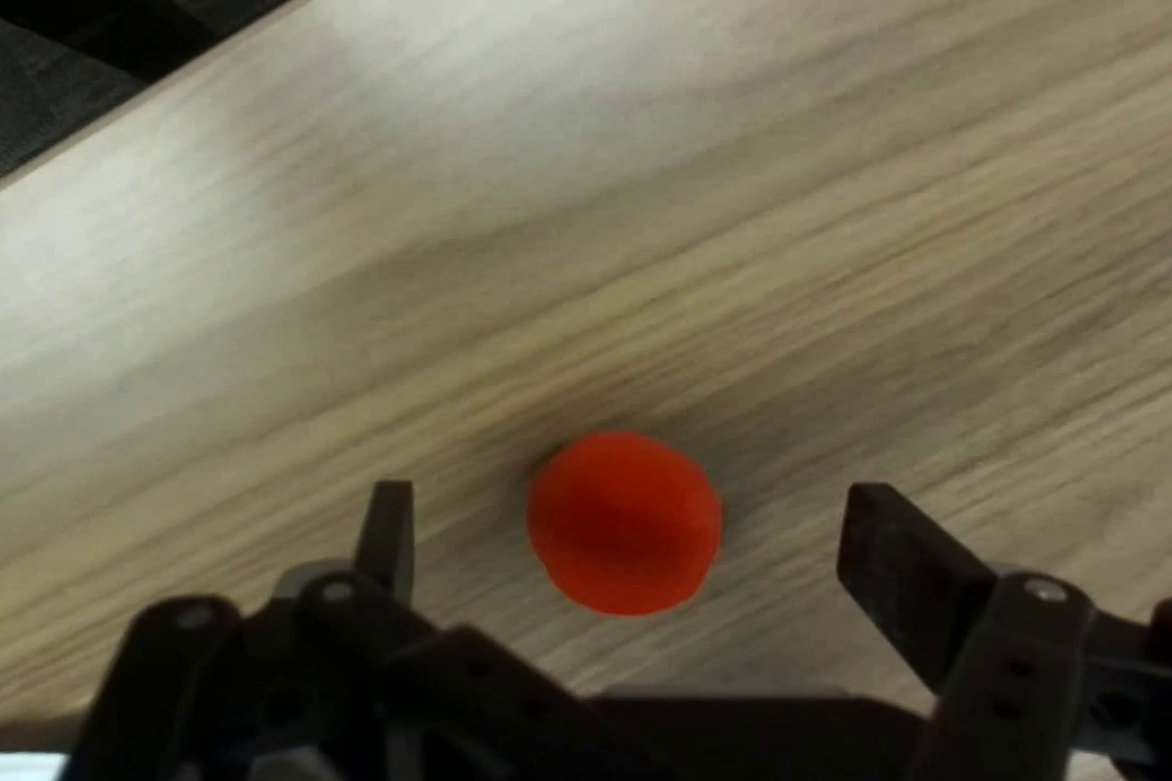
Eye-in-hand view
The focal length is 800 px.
**Question:** How wide is the round red-orange plushy, so I know how far to open the claw?
**Answer:** Somewhere near 43 millimetres.

**Question:** Say the depth of the round red-orange plushy.
**Answer:** About 171 millimetres.

